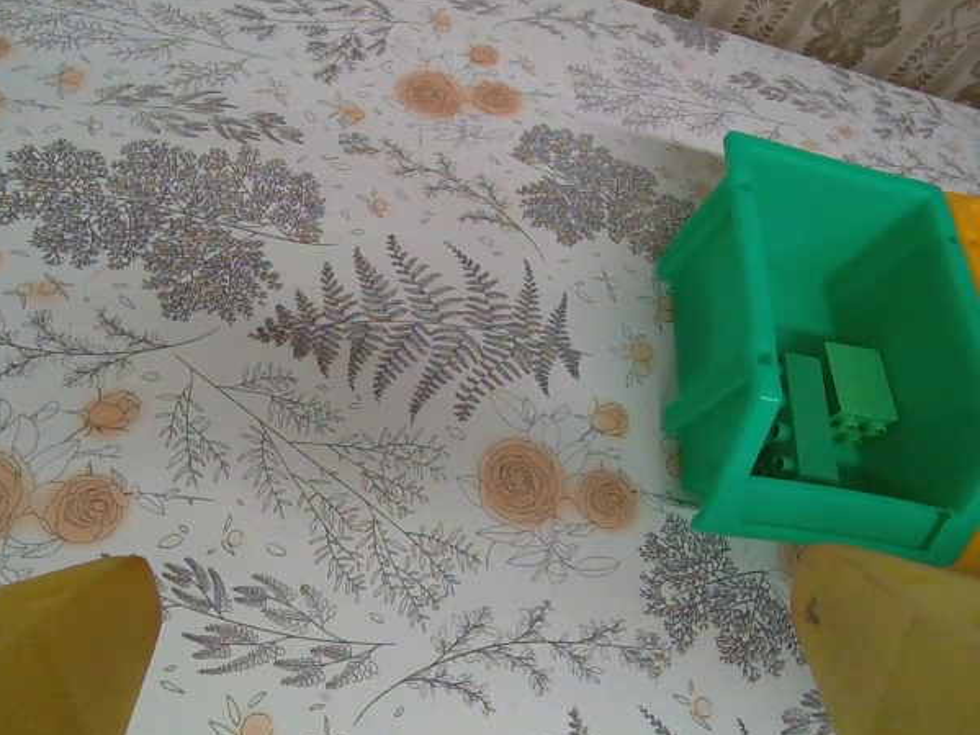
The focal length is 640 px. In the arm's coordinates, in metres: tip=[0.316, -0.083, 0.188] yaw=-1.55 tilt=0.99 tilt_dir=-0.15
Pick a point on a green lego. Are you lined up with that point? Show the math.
Green lego: at (866, 413)
Spot straight below the gripper: (363, 661)
Offset right in the picture: about 0.228 m
Offset up in the picture: about 0.104 m
Picture right, in the arm's axes = (cos(yaw), sin(yaw)) = (cos(-1.55), sin(-1.55)) = (0.021, -1.000)
Picture up, in the arm's axes = (-sin(yaw), cos(yaw)) = (1.000, 0.021)
Move = offset right * picture right + offset up * picture up = 0.228 * (0.021, -1.000) + 0.104 * (1.000, 0.021) = (0.109, -0.226) m
Target = tip + move = (0.316, -0.083) + (0.109, -0.226) = (0.425, -0.309) m
Distance to move = sqrt(0.109^2 + (-0.226)^2) = 0.251 m
Lined up (within 0.02 m)? 0.251 >= 0.02, so no
